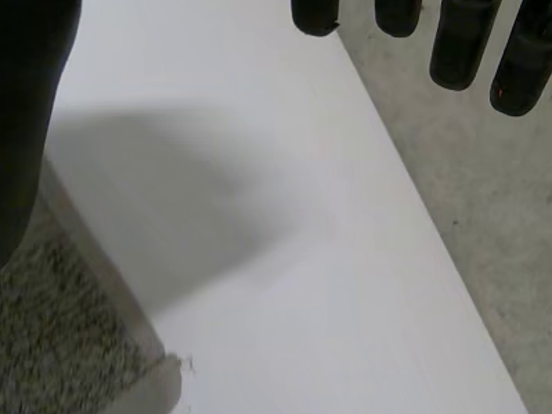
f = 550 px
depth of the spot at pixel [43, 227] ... 182 millimetres
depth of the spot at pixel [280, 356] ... 245 millimetres
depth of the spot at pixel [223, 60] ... 327 millimetres
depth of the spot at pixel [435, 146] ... 497 millimetres
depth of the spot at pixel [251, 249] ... 264 millimetres
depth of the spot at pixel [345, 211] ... 366 millimetres
